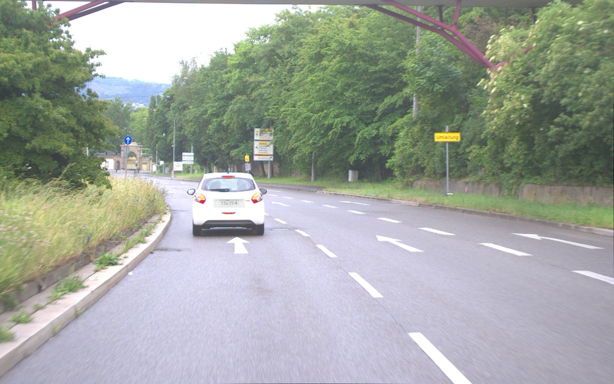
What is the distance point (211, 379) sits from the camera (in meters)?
8.03

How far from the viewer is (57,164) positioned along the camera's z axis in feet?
72.0

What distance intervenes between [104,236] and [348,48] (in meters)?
54.1

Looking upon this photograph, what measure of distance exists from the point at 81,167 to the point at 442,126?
2926 cm

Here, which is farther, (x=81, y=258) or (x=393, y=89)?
(x=393, y=89)

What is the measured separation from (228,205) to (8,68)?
19.8 feet

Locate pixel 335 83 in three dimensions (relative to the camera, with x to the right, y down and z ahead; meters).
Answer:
(1.96, -6.74, 71.09)

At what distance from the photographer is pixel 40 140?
70.9 feet

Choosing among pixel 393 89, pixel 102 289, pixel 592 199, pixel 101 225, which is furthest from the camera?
pixel 393 89

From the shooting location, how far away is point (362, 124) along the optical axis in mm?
68846

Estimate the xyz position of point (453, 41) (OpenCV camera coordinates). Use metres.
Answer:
(6.79, -6.62, 49.98)

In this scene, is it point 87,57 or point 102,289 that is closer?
point 102,289

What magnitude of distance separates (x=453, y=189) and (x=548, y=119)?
15.0 metres

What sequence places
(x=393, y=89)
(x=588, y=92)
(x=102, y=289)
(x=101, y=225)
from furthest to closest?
(x=393, y=89) → (x=588, y=92) → (x=101, y=225) → (x=102, y=289)

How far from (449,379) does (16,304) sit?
456 cm

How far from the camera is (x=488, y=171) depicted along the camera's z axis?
4516cm

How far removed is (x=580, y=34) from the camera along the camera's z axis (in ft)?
97.8

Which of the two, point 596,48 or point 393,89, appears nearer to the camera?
point 596,48

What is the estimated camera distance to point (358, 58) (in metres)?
70.5

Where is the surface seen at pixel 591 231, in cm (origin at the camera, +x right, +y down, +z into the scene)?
(673, 101, 2576)

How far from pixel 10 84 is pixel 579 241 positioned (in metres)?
11.8

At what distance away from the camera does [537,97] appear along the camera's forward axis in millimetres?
31018

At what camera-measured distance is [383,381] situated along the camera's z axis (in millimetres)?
8007
